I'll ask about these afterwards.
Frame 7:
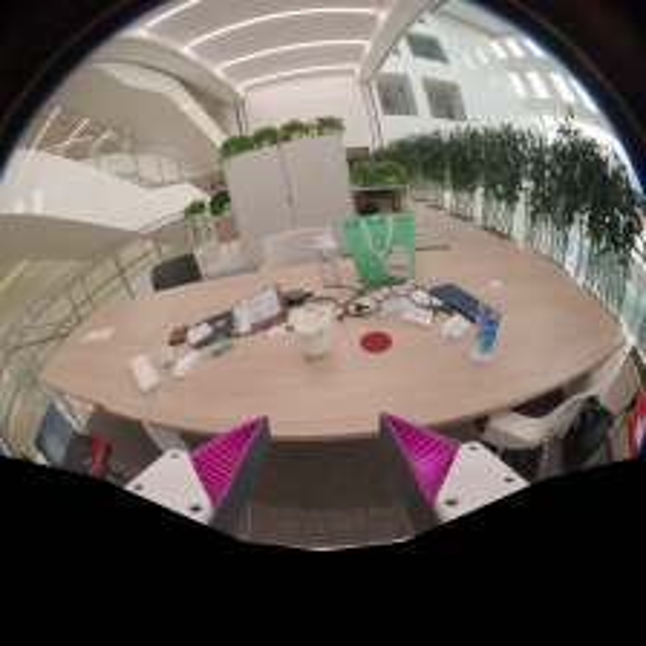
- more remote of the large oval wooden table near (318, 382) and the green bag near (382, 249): The green bag.
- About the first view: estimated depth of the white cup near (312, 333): 0.630 m.
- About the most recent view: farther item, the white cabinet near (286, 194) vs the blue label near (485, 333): The white cabinet.
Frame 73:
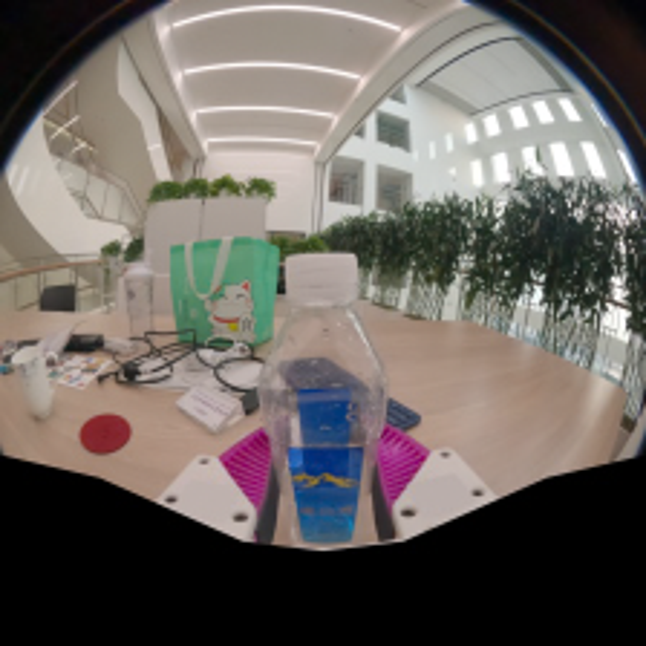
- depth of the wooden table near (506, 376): 0.494 m.
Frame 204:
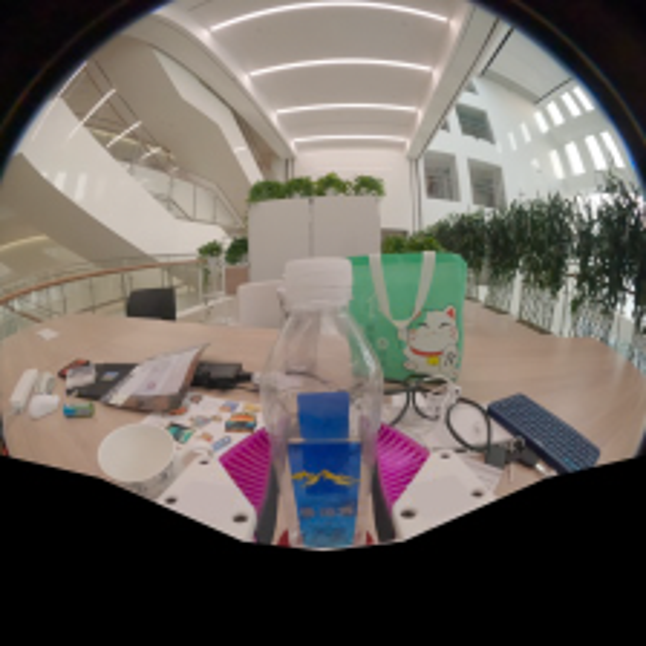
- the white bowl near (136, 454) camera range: 0.153 m.
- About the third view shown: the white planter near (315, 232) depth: 2.717 m.
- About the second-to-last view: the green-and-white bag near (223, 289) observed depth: 0.541 m.
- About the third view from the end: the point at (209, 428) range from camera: 0.517 m.
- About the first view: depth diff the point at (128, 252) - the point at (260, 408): 2.820 m.
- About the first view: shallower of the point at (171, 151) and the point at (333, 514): The point at (333, 514).
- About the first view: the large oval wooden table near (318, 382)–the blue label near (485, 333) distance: 0.423 m.
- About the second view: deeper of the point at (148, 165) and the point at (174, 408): The point at (148, 165).
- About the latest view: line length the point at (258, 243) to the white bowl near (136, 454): 2.921 m.
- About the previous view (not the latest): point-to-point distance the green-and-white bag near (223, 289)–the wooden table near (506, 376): 0.715 m.
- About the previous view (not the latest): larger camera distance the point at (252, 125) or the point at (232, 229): The point at (252, 125).
